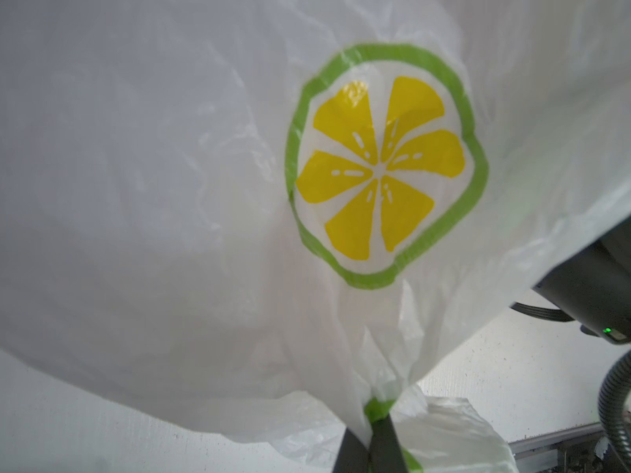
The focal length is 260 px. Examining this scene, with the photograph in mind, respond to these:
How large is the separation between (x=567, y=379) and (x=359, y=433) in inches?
17.29

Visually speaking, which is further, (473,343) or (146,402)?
(473,343)

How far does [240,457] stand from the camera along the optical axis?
219 mm

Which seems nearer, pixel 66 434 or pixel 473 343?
pixel 66 434

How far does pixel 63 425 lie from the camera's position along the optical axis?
0.195m

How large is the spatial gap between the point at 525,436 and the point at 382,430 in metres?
0.382

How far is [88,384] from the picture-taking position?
194 millimetres

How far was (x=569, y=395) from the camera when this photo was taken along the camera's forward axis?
0.309m

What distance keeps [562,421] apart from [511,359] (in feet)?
0.437

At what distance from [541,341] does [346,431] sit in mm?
382

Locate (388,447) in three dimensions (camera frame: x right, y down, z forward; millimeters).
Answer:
(17, 46, 58)

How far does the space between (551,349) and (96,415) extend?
47.5cm

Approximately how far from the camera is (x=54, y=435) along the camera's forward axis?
19.3cm

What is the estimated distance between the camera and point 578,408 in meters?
0.311

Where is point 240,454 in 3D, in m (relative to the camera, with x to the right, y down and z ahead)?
(-0.060, 0.167, 0.219)

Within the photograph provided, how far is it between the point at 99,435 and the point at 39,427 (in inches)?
1.29

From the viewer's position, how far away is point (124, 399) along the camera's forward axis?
0.197m

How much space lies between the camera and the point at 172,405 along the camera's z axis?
19.7 cm

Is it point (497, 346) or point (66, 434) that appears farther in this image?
point (497, 346)

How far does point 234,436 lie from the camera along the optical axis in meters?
0.193

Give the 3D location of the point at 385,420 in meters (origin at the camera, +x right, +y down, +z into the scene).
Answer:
(0.018, 0.044, 0.064)
